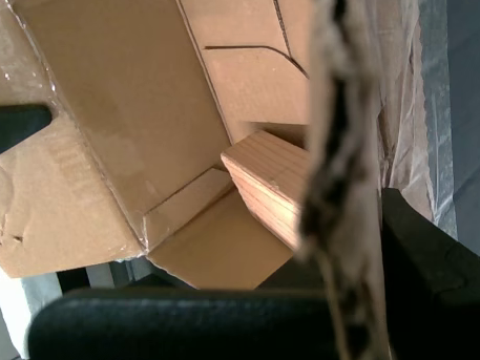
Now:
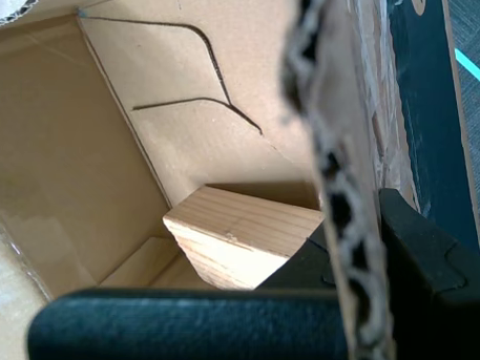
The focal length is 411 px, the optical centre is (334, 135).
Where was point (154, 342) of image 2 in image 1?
on the gripper
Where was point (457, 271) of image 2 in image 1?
on the gripper
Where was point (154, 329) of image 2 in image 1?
on the gripper
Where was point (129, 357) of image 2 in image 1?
on the gripper
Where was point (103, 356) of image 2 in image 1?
on the gripper
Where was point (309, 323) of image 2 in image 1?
on the gripper
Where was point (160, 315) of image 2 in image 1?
on the gripper
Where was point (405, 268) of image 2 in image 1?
on the gripper
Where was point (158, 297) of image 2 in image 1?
on the gripper
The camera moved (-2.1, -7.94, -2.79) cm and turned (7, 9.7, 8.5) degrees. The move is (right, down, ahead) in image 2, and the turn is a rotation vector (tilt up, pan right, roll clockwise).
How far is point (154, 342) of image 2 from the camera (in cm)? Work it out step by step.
Same point in image 1: it moves with the camera, so can't triangulate
Estimated depth: about 3.6 cm
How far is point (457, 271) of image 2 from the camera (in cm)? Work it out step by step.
Same point in image 1: it moves with the camera, so can't triangulate
Estimated depth: about 6.4 cm
